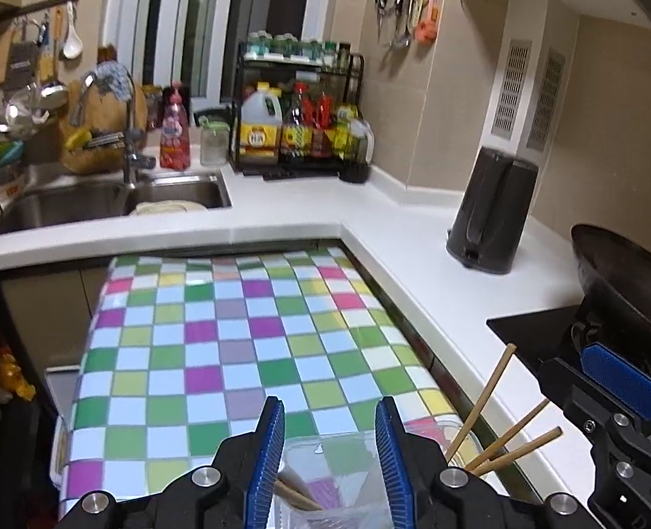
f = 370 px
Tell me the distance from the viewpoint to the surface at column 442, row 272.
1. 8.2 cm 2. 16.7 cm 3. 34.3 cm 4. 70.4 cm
4.
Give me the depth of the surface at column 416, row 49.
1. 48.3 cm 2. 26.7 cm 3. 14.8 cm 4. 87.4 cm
4.
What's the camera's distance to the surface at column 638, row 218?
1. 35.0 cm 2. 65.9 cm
2.
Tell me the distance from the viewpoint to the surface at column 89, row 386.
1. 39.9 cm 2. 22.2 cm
1.
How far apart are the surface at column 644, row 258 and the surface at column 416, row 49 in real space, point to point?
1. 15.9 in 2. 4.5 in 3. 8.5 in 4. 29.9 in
4.
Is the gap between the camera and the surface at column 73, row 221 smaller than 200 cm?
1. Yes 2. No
1.
